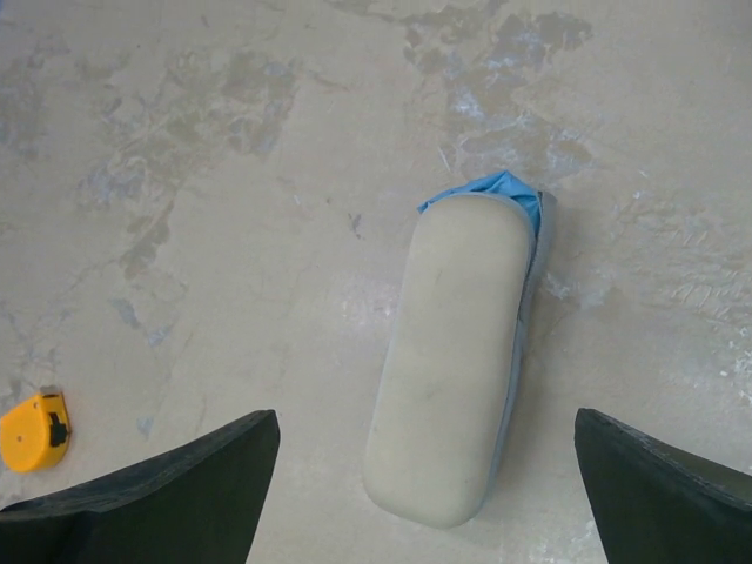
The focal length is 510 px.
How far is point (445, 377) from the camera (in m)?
0.264
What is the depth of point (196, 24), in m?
0.432
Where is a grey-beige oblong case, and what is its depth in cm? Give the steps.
Pixel: (452, 353)
Endpoints: (417, 522), (496, 172)
Span in pixels = √((496 - 417)² + (522 - 172)²) = 359 px
Actual span ≈ 19.9 cm
Distance = focal length × actual span / span in pixels = 510 × 19.9 / 359 = 28.3 cm
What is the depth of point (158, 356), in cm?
40.0
